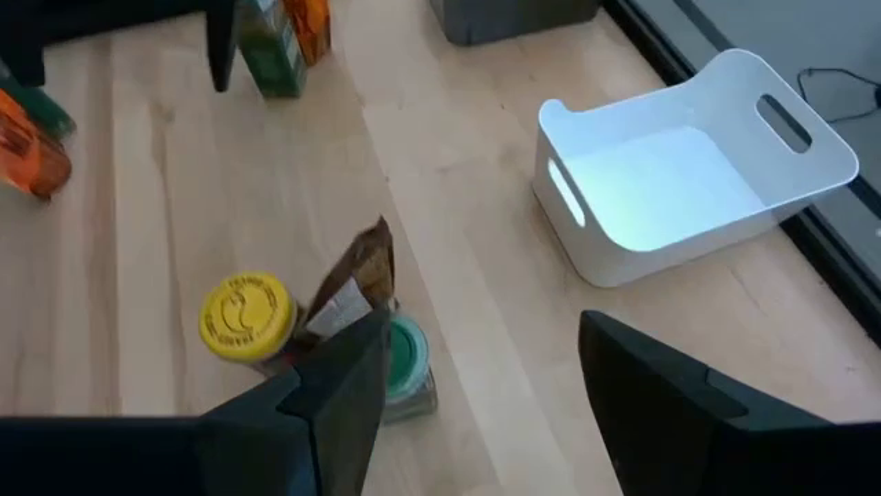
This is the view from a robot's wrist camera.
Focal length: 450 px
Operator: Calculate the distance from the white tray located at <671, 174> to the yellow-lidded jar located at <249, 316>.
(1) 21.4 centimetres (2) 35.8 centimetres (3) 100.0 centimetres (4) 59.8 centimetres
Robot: (2) 35.8 centimetres
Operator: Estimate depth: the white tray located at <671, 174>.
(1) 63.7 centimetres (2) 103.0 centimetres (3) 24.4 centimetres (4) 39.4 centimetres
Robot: (4) 39.4 centimetres
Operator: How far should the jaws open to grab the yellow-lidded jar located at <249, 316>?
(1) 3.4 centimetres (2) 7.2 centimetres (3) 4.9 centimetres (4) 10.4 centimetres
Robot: (3) 4.9 centimetres
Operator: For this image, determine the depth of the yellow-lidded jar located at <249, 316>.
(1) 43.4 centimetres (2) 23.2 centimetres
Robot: (2) 23.2 centimetres
